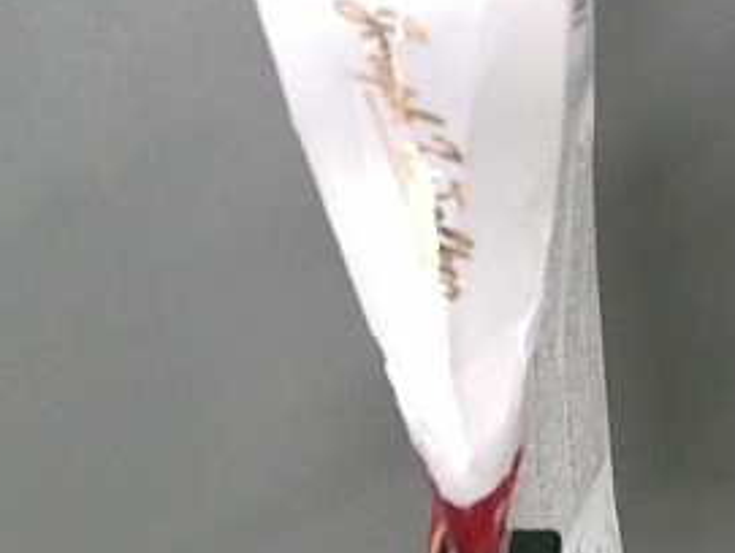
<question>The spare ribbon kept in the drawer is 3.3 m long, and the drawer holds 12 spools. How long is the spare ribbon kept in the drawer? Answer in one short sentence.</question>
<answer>The spare ribbon is 3.3 m long.</answer>
<question>How far is the spot at (413, 96) from me, looking through this camera, in cm?</question>
<answer>~12.3 cm</answer>
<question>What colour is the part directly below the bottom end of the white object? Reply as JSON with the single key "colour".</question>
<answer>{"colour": "red"}</answer>
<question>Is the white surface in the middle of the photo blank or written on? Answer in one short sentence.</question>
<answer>The white surface is written on.</answer>
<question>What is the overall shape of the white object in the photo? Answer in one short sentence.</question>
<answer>It is a wedge that narrows to a rounded point at the bottom.</answer>
<question>Estimate how far the spot at (413, 96) lies from pixel (443, 158) in the physical scene. [cm]</question>
<answer>~0.8 cm</answer>
